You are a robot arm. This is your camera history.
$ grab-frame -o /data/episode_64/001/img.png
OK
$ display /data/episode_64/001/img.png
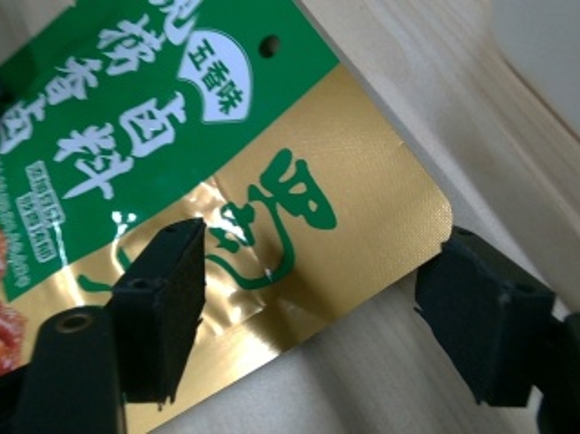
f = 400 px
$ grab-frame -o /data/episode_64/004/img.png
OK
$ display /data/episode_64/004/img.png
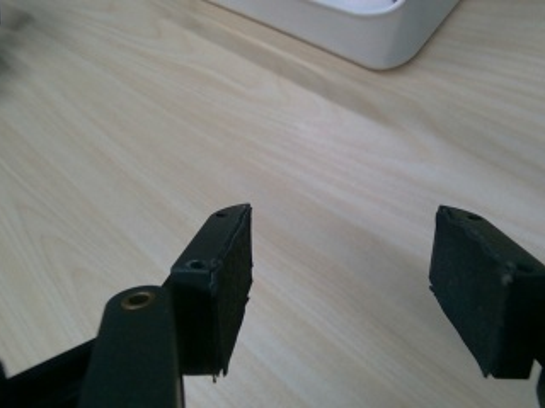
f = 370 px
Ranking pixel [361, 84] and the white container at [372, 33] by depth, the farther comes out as pixel [361, 84].
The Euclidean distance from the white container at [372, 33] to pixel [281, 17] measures 7.8 centimeters.
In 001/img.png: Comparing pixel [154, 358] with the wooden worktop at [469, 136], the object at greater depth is the wooden worktop at [469, 136].
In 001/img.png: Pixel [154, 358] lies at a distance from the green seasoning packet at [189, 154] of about 7.7 centimeters.
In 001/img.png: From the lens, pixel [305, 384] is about 11.4 centimeters away.
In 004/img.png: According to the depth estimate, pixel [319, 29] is 21.8 centimeters from the camera.
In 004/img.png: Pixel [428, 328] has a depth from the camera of 15.6 centimeters.
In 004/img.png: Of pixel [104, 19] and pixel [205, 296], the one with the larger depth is pixel [104, 19].
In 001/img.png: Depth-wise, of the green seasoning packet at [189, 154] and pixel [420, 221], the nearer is pixel [420, 221].
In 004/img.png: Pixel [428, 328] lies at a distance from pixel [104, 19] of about 36.7 centimeters.
